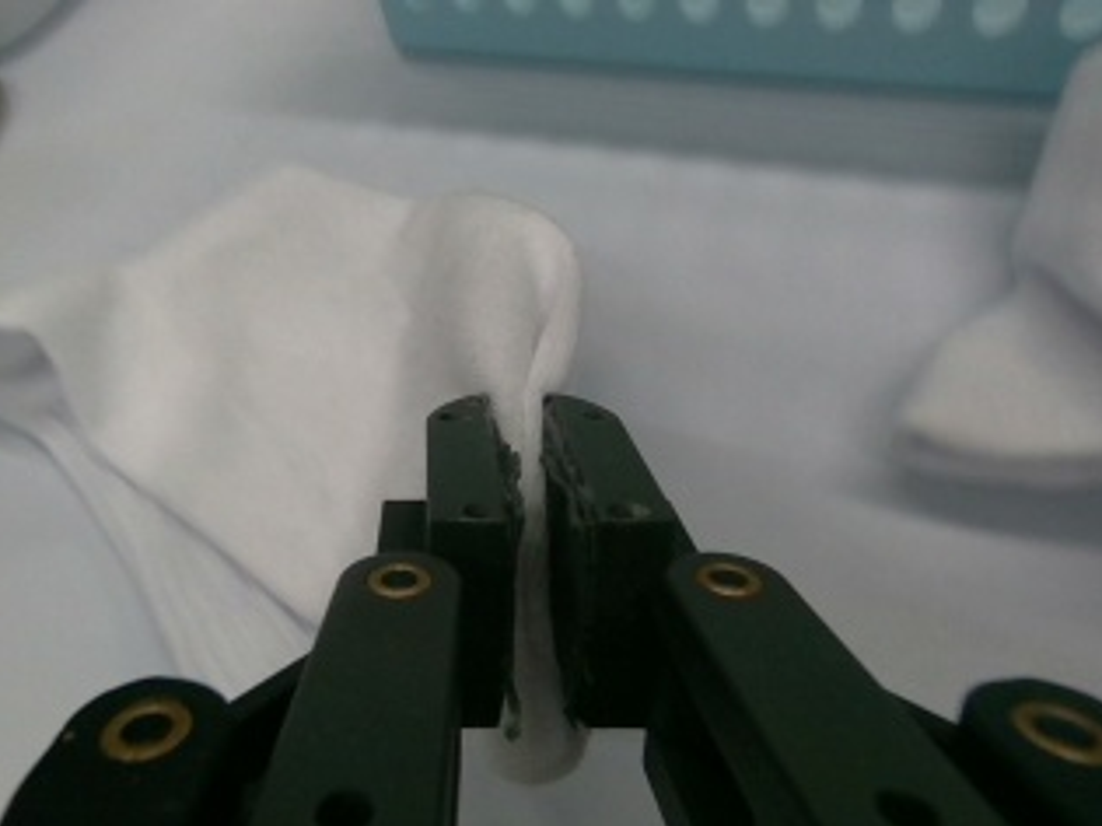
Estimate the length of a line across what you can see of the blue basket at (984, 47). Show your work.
Actual size ≈ 15.7 cm
Edges: (407, 49), (1079, 49)
Apparent size = 1079 - 407 = 672 px
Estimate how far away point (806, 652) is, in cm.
6.1
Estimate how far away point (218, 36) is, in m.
0.249
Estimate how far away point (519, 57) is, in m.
0.206
